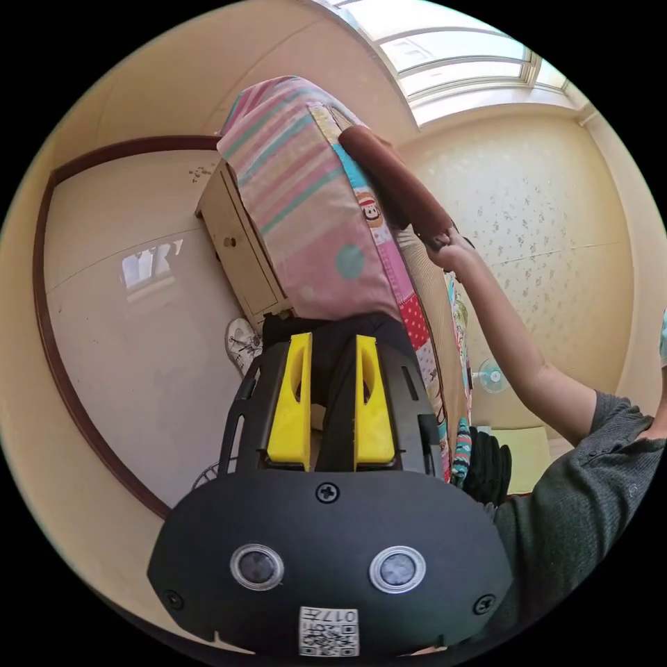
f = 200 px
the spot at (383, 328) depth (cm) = 36.7
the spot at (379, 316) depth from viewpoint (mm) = 386
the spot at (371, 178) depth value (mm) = 316
